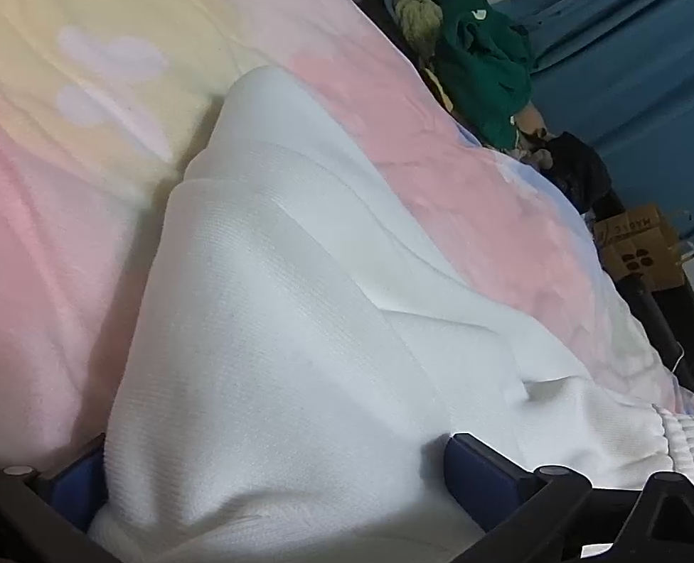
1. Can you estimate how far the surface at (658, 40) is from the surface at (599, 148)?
1.6 feet
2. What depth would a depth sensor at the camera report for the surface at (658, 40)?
Somewhere near 4.9 feet.
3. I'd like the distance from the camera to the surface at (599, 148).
Somewhere near 6.0 feet.
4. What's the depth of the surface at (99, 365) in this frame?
Close to 0.5 feet.
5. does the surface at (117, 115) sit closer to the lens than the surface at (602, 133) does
Yep.
